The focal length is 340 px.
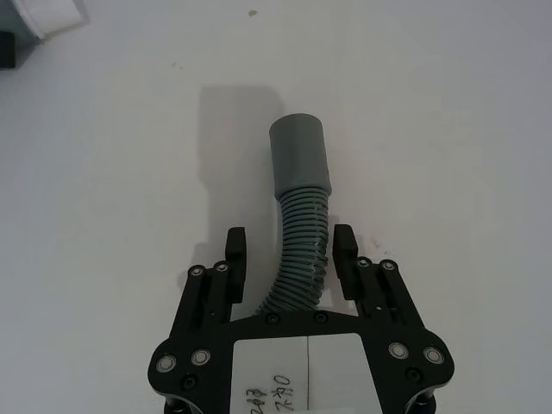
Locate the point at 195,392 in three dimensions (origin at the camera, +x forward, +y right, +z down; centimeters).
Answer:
(9.8, -2.4, 5.4)

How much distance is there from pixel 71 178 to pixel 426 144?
0.181 metres

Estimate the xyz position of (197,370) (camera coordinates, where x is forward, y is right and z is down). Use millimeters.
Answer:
(104, -25, 51)

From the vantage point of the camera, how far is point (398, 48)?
0.624 feet

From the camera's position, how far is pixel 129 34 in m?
0.184

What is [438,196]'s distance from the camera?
0.171 m

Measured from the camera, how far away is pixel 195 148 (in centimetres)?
17.2

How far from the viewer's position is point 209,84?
7.06 inches

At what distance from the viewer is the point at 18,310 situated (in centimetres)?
14.8

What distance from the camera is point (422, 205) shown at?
169 mm

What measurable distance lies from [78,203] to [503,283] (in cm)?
20.9

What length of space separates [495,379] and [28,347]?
20.7cm

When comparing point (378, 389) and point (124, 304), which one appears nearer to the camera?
point (378, 389)

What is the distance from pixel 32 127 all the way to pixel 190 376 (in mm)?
149

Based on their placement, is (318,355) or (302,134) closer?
(318,355)

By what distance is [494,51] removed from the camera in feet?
0.631
